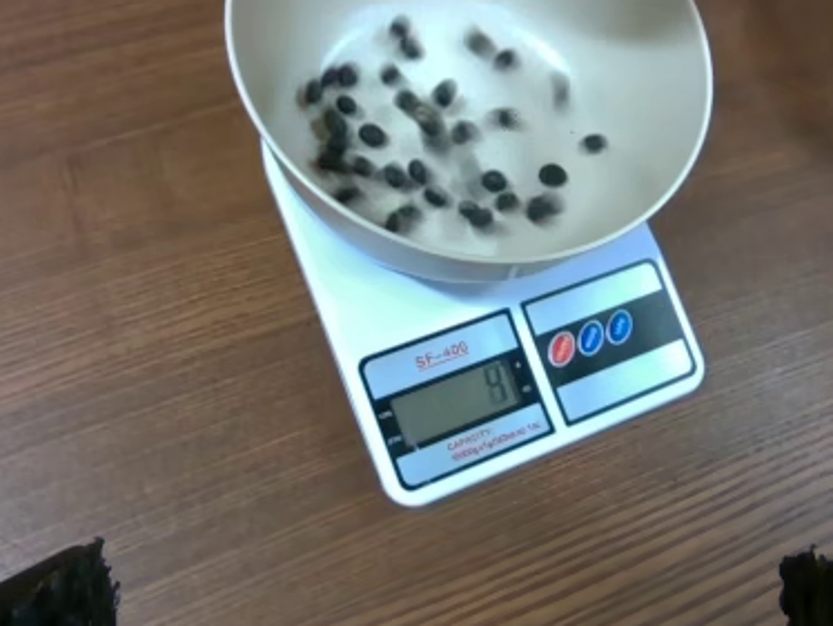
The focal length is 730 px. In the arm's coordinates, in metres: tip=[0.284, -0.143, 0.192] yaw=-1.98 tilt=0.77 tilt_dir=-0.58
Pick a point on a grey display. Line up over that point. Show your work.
Grey display: at (471, 397)
Spot straight below the gripper: (376, 569)
Offset right in the image ~ 0.033 m
Offset up in the image ~ 0.067 m
Image right, in the arm's axes = (cos(yaw), sin(yaw)) = (cos(-1.98), sin(-1.98)) = (-0.398, -0.917)
Image up, in the arm's axes = (-sin(yaw), cos(yaw)) = (0.917, -0.398)
Move = offset right * image right + offset up * image up = 0.033 * (-0.398, -0.917) + 0.067 * (0.917, -0.398) = (0.048, -0.057) m
New position = tip + move = (0.284, -0.143) + (0.048, -0.057) = (0.332, -0.200) m
Distance to move = sqrt(0.048**2 + (-0.057)**2) = 0.075 m
Already lined up (within 0.02 m)? 0.075 >= 0.02, so no
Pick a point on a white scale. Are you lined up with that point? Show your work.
White scale: at (511, 366)
Spot straight below the gripper: (376, 569)
Offset right in the image ~ 0.050 m
Offset up in the image ~ 0.081 m
Image right, in the arm's axes = (cos(yaw), sin(yaw)) = (cos(-1.98), sin(-1.98)) = (-0.398, -0.917)
Image up, in the arm's axes = (-sin(yaw), cos(yaw)) = (0.917, -0.398)
Move = offset right * image right + offset up * image up = 0.050 * (-0.398, -0.917) + 0.081 * (0.917, -0.398) = (0.054, -0.078) m
New position = tip + move = (0.284, -0.143) + (0.054, -0.078) = (0.338, -0.221) m
Distance to move = sqrt(0.054**2 + (-0.078)**2) = 0.095 m
Lined up (within 0.02 m)? 0.095 >= 0.02, so no
